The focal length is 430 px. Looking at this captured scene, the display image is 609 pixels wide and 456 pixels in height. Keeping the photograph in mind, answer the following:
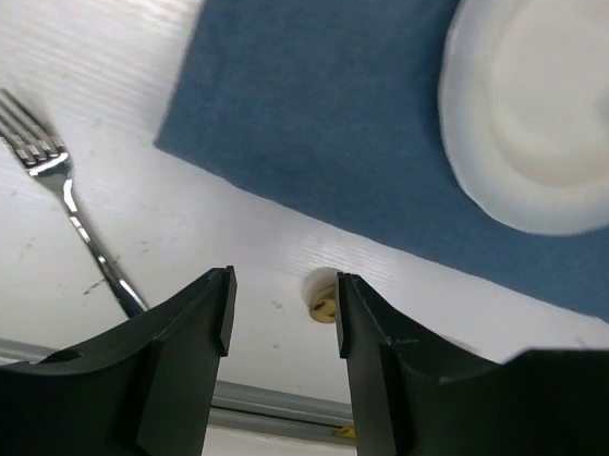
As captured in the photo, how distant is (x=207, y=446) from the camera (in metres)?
0.365

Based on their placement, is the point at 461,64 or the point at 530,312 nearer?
the point at 461,64

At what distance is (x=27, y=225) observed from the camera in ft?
0.859

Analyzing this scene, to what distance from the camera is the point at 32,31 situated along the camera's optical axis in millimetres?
219

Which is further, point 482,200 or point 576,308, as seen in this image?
point 576,308

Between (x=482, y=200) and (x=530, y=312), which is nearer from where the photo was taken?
(x=482, y=200)

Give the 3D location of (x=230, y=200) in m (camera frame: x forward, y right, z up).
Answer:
(0.279, -0.048, 0.018)

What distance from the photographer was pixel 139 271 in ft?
0.950

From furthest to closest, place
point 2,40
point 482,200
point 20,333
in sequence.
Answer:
point 20,333
point 482,200
point 2,40

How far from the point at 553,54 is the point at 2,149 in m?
0.336

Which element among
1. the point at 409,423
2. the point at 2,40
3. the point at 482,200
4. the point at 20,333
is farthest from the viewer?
the point at 20,333

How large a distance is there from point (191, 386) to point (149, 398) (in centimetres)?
2.9

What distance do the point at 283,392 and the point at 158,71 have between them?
0.880ft

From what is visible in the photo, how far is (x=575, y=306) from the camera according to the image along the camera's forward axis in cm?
36.5

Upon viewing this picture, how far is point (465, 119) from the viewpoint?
9.81 inches

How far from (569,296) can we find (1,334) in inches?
17.24

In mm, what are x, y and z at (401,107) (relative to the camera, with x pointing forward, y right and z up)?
(268, 60, 75)

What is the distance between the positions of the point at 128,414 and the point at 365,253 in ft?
0.840

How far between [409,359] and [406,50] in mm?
226

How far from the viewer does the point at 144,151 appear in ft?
0.838

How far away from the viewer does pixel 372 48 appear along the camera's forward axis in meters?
0.249

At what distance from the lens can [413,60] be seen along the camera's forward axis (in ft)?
0.843

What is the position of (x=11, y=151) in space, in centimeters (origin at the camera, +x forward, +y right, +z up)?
(24.2, -16.8, 4.4)
